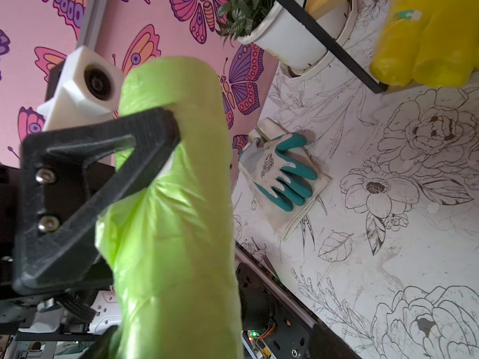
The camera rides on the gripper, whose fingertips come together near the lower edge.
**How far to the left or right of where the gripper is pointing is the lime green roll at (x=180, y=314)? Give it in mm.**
I'd say 12 mm left.

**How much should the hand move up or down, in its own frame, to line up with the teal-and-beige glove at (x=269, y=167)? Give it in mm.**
It's 63 mm down in the gripper's frame.

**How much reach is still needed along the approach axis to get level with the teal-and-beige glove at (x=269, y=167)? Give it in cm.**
About 38.3 cm, forward only.

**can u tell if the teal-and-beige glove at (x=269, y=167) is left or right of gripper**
Hmm, right.

